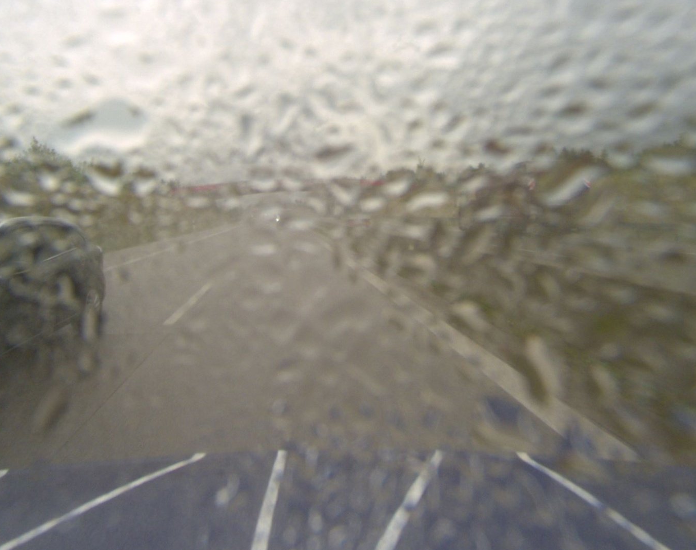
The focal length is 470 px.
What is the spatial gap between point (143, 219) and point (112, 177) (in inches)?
794

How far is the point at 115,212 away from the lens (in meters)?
38.1

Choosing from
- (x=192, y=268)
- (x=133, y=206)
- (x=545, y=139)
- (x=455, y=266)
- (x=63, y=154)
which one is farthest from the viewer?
(x=133, y=206)

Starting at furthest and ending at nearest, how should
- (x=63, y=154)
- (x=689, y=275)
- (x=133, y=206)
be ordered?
(x=133, y=206), (x=63, y=154), (x=689, y=275)

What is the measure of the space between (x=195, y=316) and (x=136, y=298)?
1.92 m

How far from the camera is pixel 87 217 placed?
3079 cm

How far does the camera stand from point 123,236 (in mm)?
32308

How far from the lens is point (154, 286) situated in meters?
10.5

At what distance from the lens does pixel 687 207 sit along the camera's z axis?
26533mm

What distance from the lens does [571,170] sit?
1779cm

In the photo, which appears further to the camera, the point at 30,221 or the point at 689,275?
the point at 30,221

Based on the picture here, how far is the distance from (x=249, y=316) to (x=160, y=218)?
44.4 meters

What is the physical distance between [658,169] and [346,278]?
115 feet

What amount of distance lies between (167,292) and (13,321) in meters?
5.62

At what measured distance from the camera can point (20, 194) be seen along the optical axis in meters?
25.9

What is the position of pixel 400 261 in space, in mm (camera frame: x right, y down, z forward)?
(1251, -409, 12599)

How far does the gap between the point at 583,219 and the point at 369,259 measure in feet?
27.3

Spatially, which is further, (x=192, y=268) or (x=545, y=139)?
(x=545, y=139)

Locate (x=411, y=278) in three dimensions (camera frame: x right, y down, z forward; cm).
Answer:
(132, 3, 1084)

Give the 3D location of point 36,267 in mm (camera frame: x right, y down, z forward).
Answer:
(-3616, -77, 4964)

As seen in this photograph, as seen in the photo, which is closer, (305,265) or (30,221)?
(305,265)

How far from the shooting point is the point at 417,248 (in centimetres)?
1138

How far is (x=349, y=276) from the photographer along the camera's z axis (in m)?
11.7
